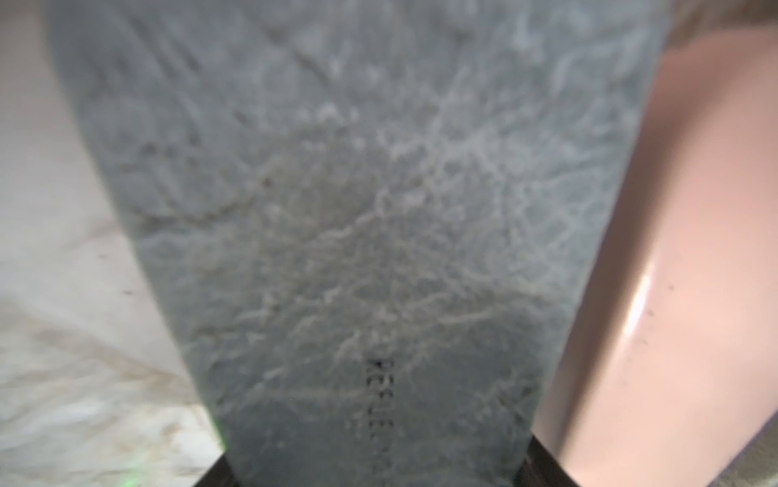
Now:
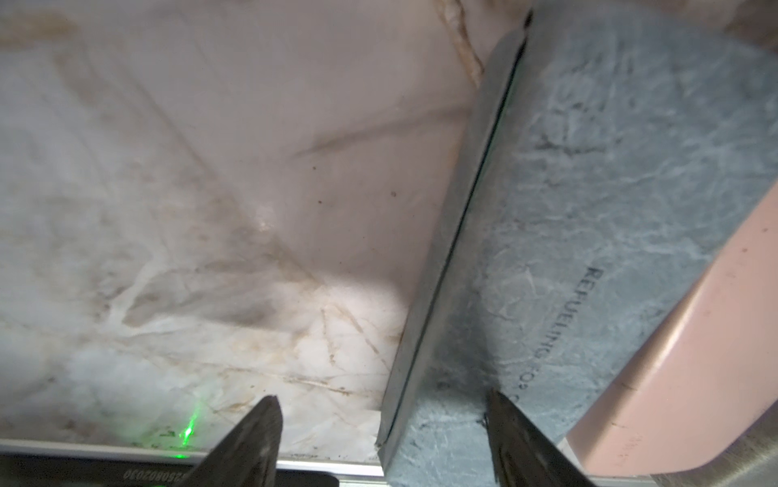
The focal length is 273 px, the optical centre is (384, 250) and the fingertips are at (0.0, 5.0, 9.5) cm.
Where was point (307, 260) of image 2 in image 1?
[143, 355]
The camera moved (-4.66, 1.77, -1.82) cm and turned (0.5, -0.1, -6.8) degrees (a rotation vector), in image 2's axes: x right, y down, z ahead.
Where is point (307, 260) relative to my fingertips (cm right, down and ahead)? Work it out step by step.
Same point in image 1: (143, 355)
Lens distortion: small
Corrected for the turn = (143, 355) rotated by (-0.5, 0.1, 6.8) degrees = (132, 328)
Disparity in x = 132 - 307 = -175 px
Pixels from centre = 132 - 384 = -252 px
Depth = (focal length * move right - pixels from centre * move ahead) / disparity = (273 * (-4.66) - (-252) * (-1.82)) / (-175) = (-1272.18 - 458.64) / (-175) = -1730.82 / (-175) = 9.9 cm
Right of the camera = (x - centre x) * depth / focal length = (307 - 384) * 9.9 / 273 = -2.8 cm
Down from the camera = (y - centre y) * depth / focal length = (260 - 250) * 9.9 / 273 = 0.4 cm
Offset = (right, down, depth) - fingertips = (-2.8, 0.4, 9.9) - (0.0, 5.0, 9.5) = (-2.8, -4.6, 0.4) cm
Between the fingers? no
